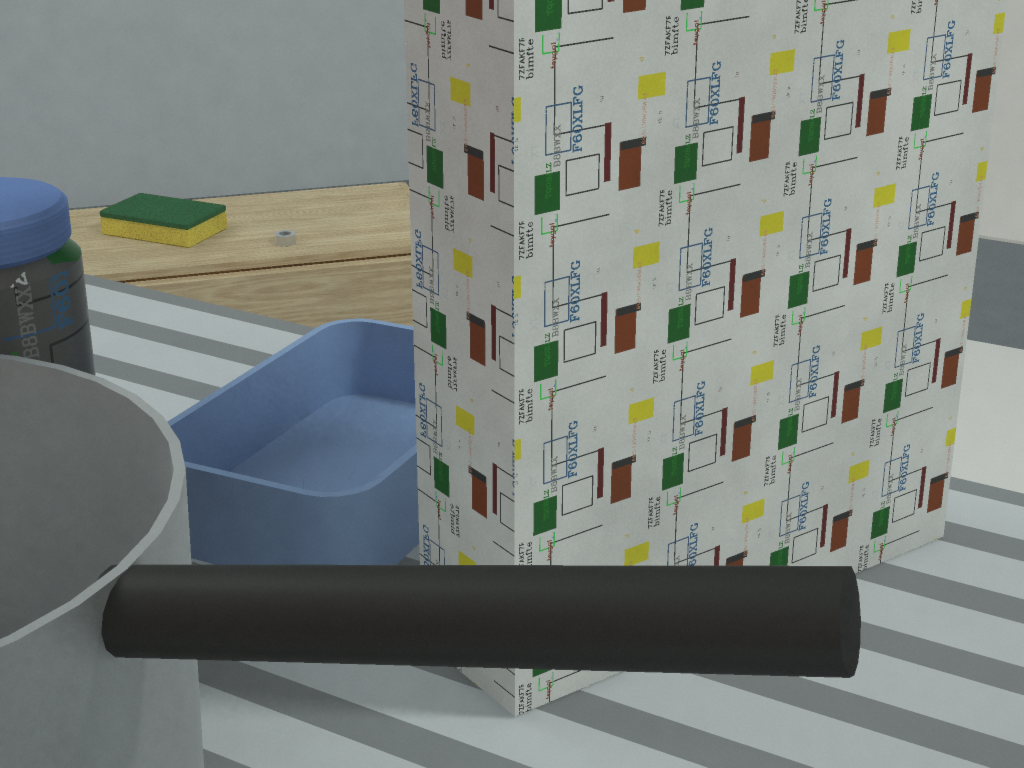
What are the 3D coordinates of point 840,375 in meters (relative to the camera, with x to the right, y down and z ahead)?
(0.112, -0.003, 0.559)

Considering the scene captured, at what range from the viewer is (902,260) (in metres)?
0.559

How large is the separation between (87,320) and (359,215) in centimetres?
113.6

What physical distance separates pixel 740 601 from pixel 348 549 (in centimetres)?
28.7

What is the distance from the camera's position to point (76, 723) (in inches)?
14.74

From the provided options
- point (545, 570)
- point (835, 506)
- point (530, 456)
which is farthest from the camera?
point (835, 506)

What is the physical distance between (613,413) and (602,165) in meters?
0.080

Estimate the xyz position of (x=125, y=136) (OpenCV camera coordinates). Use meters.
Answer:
(-0.889, -0.569, 3.773)

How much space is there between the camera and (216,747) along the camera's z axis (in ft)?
1.665

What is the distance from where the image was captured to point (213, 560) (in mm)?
610

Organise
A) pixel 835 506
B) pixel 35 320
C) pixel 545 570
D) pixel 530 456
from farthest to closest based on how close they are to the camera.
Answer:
pixel 835 506
pixel 35 320
pixel 530 456
pixel 545 570

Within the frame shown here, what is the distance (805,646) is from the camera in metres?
0.314

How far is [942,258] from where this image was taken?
0.571m

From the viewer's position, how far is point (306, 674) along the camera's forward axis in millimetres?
544

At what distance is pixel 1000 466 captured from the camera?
60.89 inches

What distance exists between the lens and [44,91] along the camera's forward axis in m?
3.684

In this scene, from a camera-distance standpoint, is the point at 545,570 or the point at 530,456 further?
the point at 530,456

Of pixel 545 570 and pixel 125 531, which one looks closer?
pixel 545 570

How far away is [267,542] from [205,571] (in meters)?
0.225

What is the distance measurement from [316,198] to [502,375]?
1278 mm

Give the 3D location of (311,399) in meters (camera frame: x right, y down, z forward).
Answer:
(-0.088, 0.007, 0.724)

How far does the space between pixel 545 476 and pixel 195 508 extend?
0.169m
